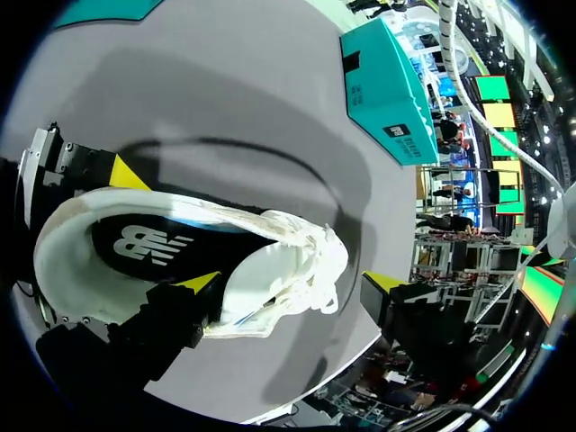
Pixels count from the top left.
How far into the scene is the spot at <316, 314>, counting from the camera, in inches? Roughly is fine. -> ~11 inches
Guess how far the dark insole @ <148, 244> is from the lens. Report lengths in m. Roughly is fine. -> ~0.10 meters
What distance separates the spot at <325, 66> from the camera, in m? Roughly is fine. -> ~0.30 meters
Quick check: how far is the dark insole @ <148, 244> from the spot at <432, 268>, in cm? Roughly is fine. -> ~239 centimeters
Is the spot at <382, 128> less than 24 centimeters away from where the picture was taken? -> No
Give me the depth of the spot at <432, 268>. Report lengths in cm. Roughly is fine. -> ~164 centimeters
